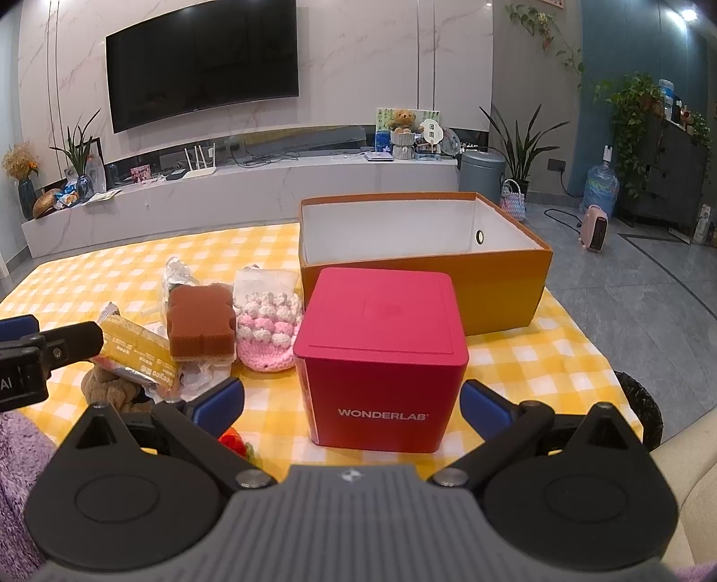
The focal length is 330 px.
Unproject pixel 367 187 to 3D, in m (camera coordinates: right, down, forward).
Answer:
(0.073, -0.632, 1.789)

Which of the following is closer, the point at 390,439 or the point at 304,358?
the point at 304,358

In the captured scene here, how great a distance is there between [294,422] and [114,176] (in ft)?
7.890

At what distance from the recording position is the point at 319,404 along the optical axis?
0.806 ft

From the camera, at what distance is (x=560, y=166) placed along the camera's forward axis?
6.521 feet

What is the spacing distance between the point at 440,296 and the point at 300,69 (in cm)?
190.4

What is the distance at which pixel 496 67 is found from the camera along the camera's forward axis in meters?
1.599

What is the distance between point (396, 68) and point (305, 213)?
169.9 centimetres

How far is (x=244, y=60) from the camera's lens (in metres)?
1.430

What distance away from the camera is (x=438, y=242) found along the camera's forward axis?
0.560 meters

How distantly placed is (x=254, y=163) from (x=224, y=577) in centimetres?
203.2

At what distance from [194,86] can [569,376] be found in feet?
6.900

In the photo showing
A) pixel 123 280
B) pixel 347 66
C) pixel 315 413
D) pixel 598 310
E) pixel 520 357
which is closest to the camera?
pixel 315 413

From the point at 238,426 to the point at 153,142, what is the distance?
7.072ft

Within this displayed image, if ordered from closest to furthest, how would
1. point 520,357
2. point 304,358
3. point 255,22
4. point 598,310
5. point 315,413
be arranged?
point 304,358
point 315,413
point 520,357
point 598,310
point 255,22

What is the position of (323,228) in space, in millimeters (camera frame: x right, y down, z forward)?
(-48, -115, 516)

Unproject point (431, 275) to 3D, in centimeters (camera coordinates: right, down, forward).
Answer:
(7.0, -2.4, 29.8)

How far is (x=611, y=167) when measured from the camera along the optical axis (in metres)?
1.858

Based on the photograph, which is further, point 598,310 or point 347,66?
point 347,66

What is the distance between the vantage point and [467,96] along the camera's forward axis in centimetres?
171.7

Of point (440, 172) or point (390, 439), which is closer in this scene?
point (390, 439)

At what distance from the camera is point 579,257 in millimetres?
1470

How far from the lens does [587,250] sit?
1.544m
